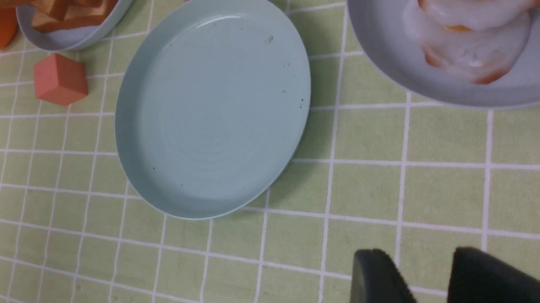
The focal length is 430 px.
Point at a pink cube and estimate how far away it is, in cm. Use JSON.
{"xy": [60, 81], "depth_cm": 42.0}
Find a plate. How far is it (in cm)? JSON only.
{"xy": [214, 101], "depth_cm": 36.4}
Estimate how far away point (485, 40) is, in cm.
26.4
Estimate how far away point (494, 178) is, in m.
0.257
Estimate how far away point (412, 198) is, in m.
0.278
